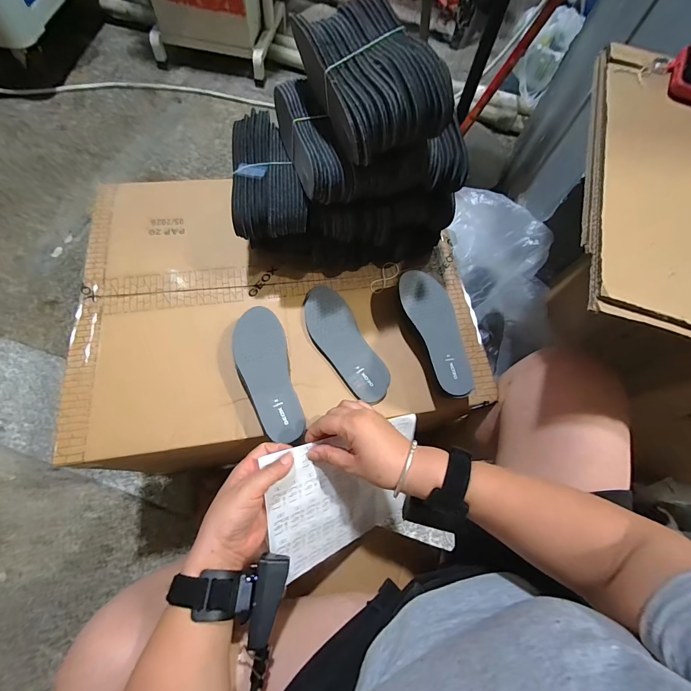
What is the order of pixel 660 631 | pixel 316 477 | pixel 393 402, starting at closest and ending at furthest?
pixel 660 631, pixel 316 477, pixel 393 402

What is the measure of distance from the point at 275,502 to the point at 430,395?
258mm

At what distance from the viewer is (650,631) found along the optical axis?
0.644ft

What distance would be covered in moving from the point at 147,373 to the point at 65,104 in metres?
1.318

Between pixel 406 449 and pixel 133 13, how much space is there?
1.928m

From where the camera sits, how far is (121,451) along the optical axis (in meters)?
0.430

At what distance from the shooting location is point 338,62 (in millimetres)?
351

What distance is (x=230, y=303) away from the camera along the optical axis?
52.6cm

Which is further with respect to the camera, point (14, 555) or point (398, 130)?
point (14, 555)

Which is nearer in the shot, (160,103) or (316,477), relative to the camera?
(316,477)

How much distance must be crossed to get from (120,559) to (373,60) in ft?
3.015

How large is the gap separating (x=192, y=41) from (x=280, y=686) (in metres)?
1.726

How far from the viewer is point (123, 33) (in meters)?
1.337

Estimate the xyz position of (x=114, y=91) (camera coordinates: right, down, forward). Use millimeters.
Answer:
(-838, -922, 1214)

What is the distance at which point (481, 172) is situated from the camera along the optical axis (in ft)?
3.827

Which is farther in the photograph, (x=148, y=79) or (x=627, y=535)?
(x=148, y=79)

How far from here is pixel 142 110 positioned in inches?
46.84

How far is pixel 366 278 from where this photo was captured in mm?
564

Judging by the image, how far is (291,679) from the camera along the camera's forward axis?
0.315 metres

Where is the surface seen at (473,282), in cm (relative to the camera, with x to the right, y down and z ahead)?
(28.7, -14.2, 75.2)

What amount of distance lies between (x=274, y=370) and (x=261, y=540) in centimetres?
19.7

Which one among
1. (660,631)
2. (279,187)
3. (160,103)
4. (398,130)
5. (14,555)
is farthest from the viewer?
(160,103)

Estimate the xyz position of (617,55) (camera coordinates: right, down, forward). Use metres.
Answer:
(0.352, -0.376, 0.433)
